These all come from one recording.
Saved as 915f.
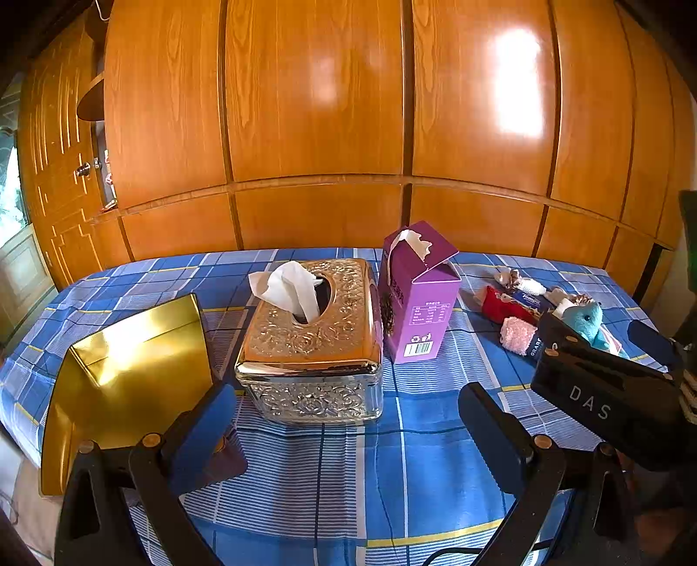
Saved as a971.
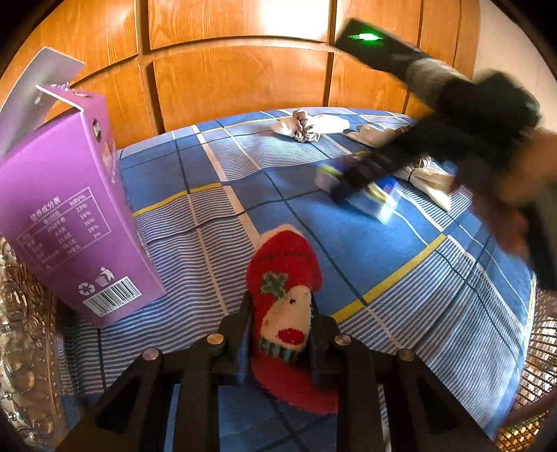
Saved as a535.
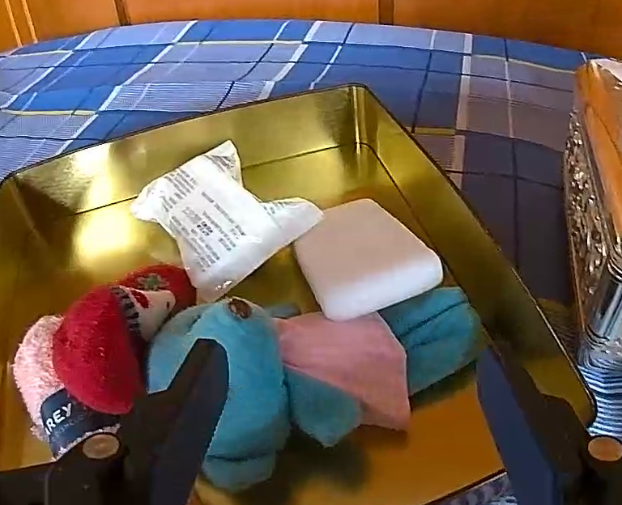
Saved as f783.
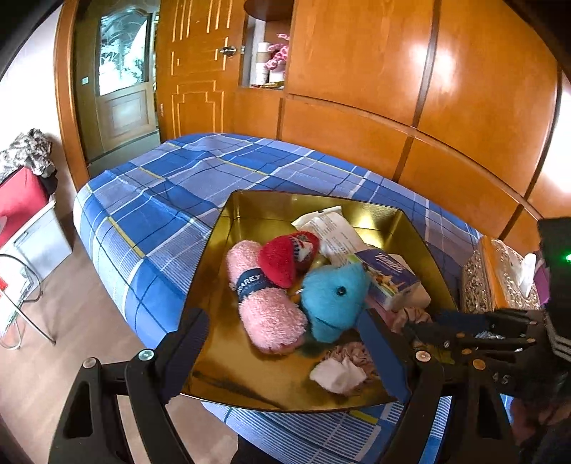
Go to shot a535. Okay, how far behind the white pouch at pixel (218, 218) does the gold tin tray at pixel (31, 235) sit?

Roughly 6.5 cm

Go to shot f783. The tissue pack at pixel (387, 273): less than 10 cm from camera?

No

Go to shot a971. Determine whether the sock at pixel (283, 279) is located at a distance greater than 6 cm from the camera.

Yes

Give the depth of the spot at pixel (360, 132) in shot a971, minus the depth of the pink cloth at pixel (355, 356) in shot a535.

7.3 cm

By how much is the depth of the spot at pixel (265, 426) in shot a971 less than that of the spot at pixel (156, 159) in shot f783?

43.8 cm

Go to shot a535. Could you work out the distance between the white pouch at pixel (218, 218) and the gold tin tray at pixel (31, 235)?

Roughly 17.3 cm

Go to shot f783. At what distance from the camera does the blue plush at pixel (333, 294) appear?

Roughly 19.1 cm

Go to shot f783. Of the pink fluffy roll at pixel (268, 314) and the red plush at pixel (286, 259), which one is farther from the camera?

The red plush

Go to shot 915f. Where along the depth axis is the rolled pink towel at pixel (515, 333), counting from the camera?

Roughly 32.0 cm

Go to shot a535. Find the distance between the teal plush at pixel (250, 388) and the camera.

Roughly 18.4 cm

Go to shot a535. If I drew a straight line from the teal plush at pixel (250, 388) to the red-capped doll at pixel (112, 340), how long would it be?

Roughly 6.2 cm

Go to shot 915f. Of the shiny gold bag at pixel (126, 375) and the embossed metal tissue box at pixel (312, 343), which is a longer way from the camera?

The shiny gold bag

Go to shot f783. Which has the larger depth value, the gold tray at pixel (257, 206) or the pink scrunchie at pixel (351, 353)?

The gold tray

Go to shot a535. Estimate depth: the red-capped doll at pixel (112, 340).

Roughly 19.4 cm

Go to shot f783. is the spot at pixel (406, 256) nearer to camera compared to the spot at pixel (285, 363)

No

